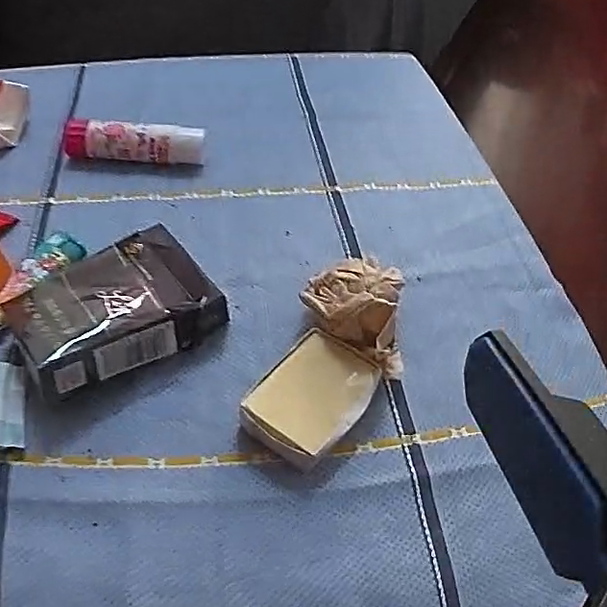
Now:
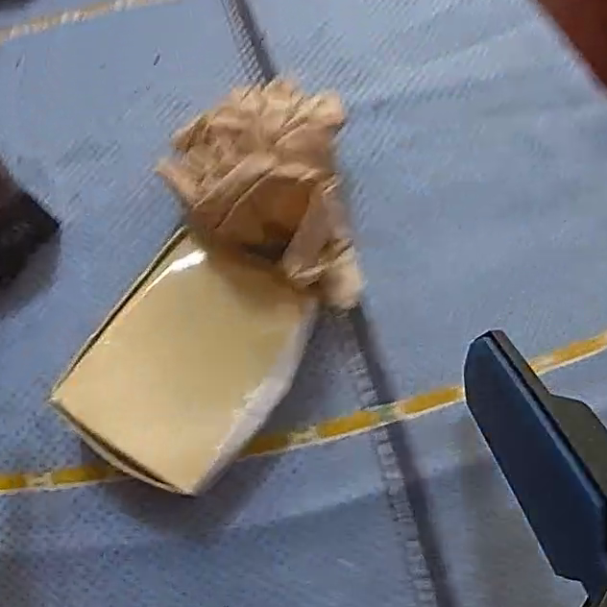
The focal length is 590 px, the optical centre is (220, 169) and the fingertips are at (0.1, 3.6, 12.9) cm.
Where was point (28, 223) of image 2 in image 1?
[217, 315]
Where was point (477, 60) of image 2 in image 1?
[482, 256]
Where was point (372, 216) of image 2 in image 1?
[409, 337]
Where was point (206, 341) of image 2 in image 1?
[326, 385]
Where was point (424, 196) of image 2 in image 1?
[440, 330]
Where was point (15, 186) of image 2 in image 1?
[217, 292]
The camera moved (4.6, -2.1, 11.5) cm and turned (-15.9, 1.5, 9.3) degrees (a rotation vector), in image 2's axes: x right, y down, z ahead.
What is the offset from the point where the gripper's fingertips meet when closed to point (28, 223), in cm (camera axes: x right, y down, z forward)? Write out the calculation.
Same point in image 1: (217, 315)
Lens distortion: small
Corrected for the turn = (217, 315) rotated by (15.9, -1.5, -9.3) degrees = (212, 149)
Disparity in x = 212 - 28 = 184 px
Pixels from centre = 212 - 220 = -8 px
Depth = (focal length · move right - pixels from centre · move ahead) / disparity = (590 · 4.6 - (-8) · 11.5) / 184 = (2714 - (-92)) / 184 = 2806 / 184 = 15.2 cm
Right of the camera ≈ -5.2 cm
Down from the camera ≈ 1.4 cm
From the fingertips = (right, down, depth) - fingertips = (-5.2, 1.4, 15.2) - (0.1, 3.6, 12.9) = (-5.3, -2.2, 2.3) cm
If I closed now, would that point be between the fingertips? no
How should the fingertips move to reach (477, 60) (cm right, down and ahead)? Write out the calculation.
Same point in image 1: (482, 256)
Lens distortion: too large to triangulate
Depth by eye ≈ 17.9 cm
Right of the camera ≈ 8.5 cm
Down from the camera ≈ -3.6 cm
From the fingertips = (right, down, depth) - fingertips = (8.5, -3.6, 17.9) - (0.1, 3.6, 12.9) = (8.4, -7.2, 5.0) cm
If I closed now, would that point be between the fingertips? no
